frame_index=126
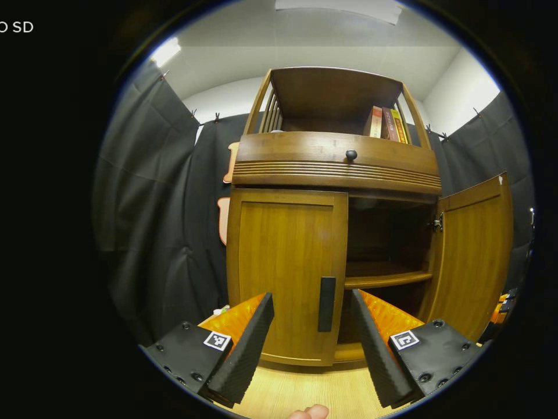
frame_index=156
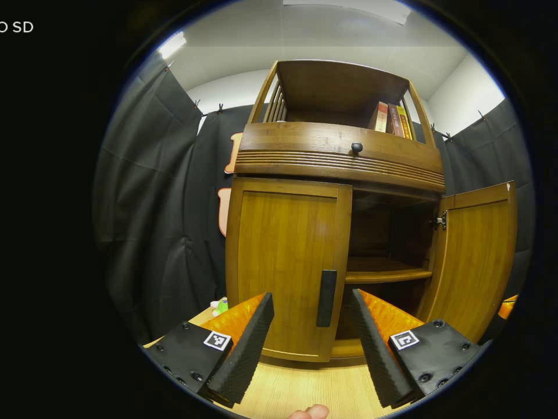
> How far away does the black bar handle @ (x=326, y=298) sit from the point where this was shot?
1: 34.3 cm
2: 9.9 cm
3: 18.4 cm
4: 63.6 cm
1
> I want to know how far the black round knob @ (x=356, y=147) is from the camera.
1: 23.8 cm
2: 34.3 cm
2
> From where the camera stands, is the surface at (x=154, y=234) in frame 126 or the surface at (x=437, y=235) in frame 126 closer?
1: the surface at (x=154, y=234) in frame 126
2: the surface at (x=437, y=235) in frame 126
2
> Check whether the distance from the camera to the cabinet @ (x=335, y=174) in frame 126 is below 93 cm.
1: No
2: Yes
2
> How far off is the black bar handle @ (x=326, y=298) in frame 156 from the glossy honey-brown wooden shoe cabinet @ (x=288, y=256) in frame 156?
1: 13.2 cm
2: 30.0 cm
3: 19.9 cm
1
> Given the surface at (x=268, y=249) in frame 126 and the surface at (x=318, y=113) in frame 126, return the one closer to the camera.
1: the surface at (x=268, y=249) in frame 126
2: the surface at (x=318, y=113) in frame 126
1
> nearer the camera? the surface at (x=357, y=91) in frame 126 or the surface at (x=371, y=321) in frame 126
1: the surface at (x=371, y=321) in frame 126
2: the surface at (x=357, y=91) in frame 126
1
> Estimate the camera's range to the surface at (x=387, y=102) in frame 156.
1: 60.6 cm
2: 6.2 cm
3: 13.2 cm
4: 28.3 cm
1
